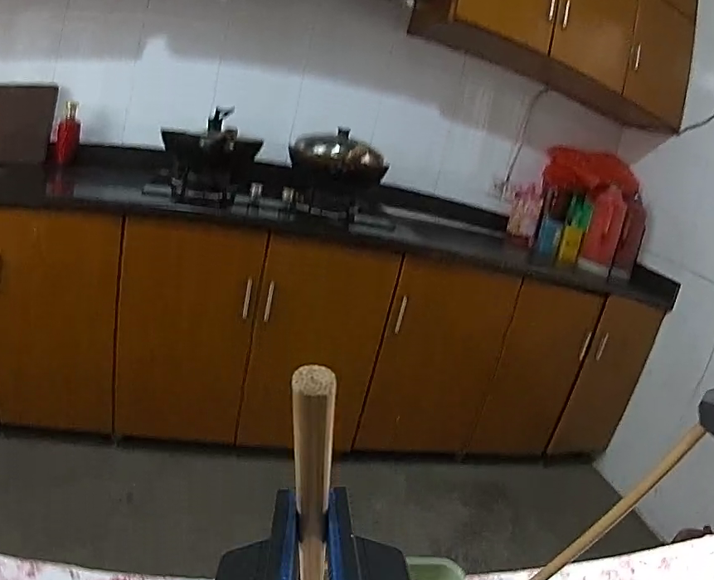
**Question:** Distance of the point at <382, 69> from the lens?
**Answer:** About 5.9 feet

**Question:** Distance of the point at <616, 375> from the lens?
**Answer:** About 6.0 feet

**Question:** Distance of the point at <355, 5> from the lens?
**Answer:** About 5.6 feet

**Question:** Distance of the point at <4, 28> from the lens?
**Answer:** About 4.5 feet

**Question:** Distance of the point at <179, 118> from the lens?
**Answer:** About 5.4 feet

